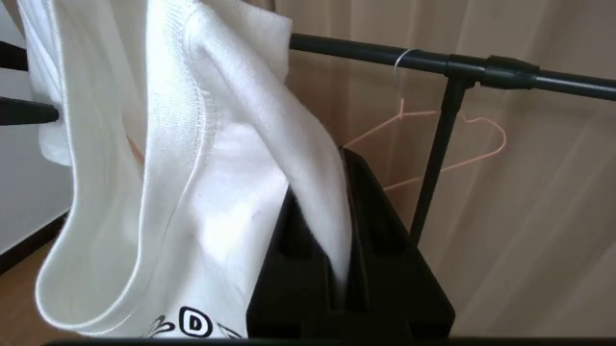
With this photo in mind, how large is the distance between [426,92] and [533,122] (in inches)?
7.91

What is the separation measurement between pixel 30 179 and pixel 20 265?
0.431 metres

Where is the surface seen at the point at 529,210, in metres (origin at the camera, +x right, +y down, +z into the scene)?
(0.492, 0.088, 0.671)

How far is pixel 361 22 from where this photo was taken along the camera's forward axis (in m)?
0.639

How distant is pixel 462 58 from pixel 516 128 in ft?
1.072

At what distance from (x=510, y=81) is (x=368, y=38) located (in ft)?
1.197

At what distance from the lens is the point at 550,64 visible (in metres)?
0.524

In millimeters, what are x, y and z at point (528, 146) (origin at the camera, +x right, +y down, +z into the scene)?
(437, -45, 601)

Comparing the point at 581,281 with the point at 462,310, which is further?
the point at 462,310

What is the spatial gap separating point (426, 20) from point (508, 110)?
0.754 ft

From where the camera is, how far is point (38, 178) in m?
1.548

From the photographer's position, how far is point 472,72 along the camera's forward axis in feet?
1.185

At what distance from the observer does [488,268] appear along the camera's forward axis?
0.816m

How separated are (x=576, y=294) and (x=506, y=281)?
0.139 m

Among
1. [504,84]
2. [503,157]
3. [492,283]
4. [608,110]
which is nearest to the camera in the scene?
[504,84]

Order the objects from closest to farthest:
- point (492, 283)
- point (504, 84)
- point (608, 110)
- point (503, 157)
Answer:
point (504, 84) → point (608, 110) → point (503, 157) → point (492, 283)

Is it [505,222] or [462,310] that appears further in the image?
[462,310]

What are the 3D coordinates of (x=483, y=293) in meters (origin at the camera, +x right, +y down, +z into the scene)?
(0.507, 0.350, 0.870)

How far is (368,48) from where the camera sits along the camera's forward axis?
1.339 feet

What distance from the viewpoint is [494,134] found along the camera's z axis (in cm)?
62.9

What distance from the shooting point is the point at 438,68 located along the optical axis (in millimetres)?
378

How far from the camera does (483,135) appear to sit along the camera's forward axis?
2.113 ft

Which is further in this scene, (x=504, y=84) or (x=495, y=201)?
(x=495, y=201)
